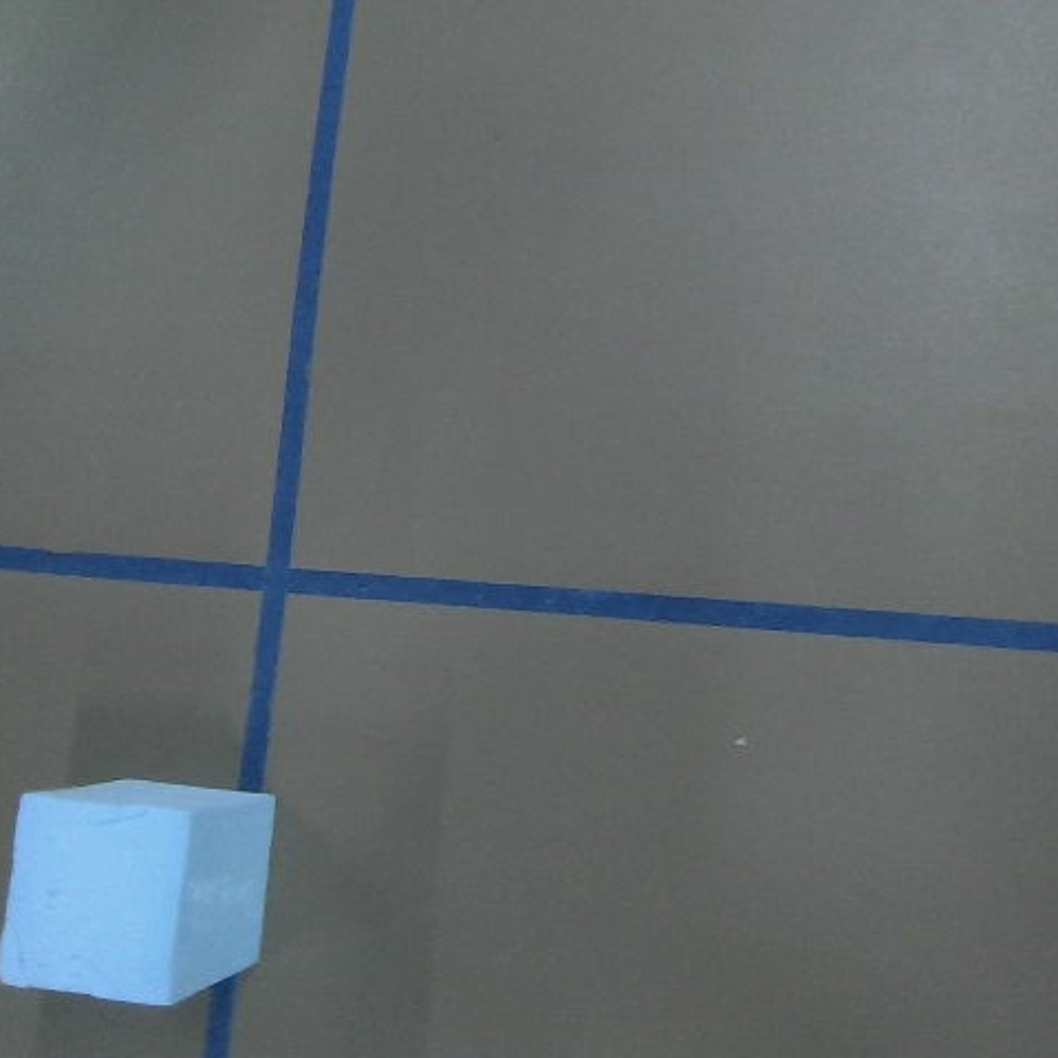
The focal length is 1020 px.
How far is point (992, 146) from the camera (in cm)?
37.8
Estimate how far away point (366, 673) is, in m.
0.380
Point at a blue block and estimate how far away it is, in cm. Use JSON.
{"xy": [135, 902], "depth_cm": 31.3}
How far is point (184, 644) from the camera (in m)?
0.393
